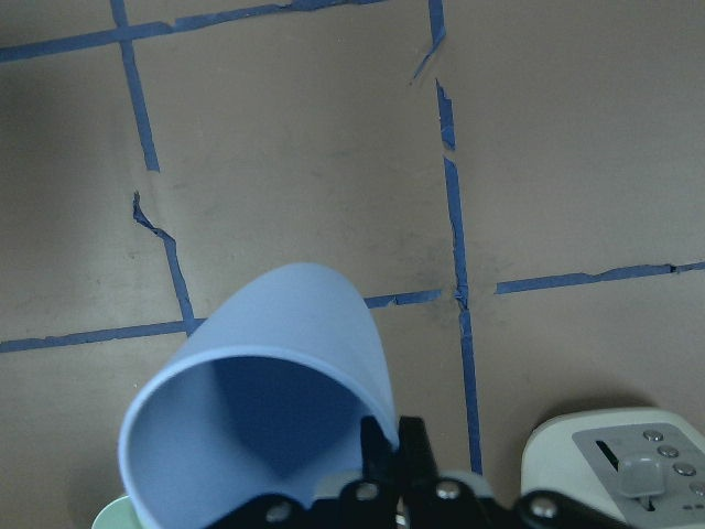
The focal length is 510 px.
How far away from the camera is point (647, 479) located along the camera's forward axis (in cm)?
33.4

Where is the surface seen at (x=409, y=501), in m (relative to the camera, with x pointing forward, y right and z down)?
(0.114, 0.011, 0.054)

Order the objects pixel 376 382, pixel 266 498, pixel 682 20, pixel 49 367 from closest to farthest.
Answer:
pixel 266 498, pixel 376 382, pixel 682 20, pixel 49 367

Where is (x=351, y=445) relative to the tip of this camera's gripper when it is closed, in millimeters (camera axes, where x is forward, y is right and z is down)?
(27, -13, 8)

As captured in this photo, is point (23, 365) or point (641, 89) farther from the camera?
point (23, 365)

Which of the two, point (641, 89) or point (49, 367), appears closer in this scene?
point (641, 89)

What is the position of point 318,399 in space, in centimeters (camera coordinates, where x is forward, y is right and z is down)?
(21.3, -1.7, 5.8)

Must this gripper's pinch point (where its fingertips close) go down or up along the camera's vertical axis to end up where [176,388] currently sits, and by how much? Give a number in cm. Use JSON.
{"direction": "up", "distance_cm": 1.9}

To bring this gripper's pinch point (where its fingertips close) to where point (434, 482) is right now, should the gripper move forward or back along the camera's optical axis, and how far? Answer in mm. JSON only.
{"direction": "back", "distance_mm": 42}

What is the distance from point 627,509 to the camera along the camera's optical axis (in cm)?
32.8

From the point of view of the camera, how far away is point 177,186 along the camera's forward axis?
41.2 cm

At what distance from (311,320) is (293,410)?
0.067m

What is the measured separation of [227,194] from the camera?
1.354 ft

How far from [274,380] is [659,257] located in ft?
1.150

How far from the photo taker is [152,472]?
14.8 cm

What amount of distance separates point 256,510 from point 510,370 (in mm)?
377

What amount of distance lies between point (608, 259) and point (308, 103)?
273 millimetres

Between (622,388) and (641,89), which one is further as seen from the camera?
(622,388)

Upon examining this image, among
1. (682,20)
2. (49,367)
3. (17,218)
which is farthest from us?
(49,367)

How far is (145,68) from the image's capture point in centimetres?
39.0

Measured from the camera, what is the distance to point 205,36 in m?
0.383

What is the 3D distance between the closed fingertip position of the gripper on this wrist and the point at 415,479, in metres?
0.040

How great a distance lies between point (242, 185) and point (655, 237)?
33.7 cm

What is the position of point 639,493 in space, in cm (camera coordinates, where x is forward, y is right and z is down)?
(33.1, 18.3, 15.2)

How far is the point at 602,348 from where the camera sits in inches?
17.25

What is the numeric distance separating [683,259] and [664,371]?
0.332 feet

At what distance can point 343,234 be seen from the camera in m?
0.418
